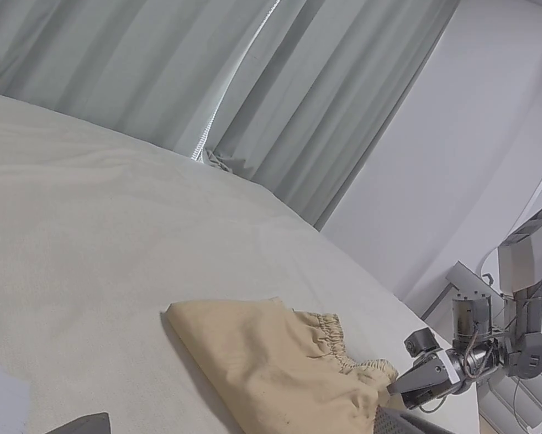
(1) What's the distance to pixel [72, 58] from the camera position? [m] Reply in plain English.
Solution: The photo places pixel [72, 58] at a depth of 0.83 m.
(2) Is it the case that pixel [27, 44] is closer to the camera than pixel [347, 52]?
Solution: Yes
(3) Taking depth into account, what's the distance between pixel [303, 223] and pixel [332, 136]? [m] Reply in plain English.
Solution: Measured in 3D, the distance from pixel [303, 223] to pixel [332, 136] is 0.83 m.
(4) Calculate the distance from pixel [27, 44] to pixel [389, 270]. [m] Reply in plain English.
Solution: Pixel [389, 270] lies at a distance from pixel [27, 44] of about 2.41 m.
(5) Could you estimate how much farther pixel [332, 136] is from the camera than pixel [303, 223]? [m] Reply in plain English.
Solution: Relative to the camera, pixel [332, 136] is deeper than pixel [303, 223] by 0.54 m.
(6) Find the distance between pixel [474, 162] and the camera. [m] Reply in plain English.
Solution: Pixel [474, 162] sits 1.90 m from the camera.
